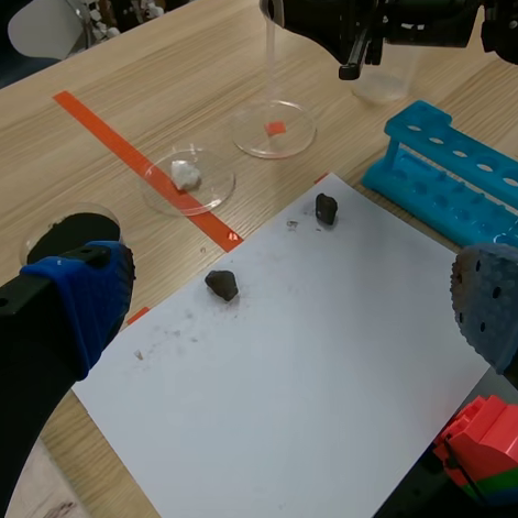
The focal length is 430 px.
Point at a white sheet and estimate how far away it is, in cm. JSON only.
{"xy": [318, 353], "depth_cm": 32.4}
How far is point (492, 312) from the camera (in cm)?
9.7
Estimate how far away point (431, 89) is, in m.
0.508
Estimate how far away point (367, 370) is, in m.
0.316
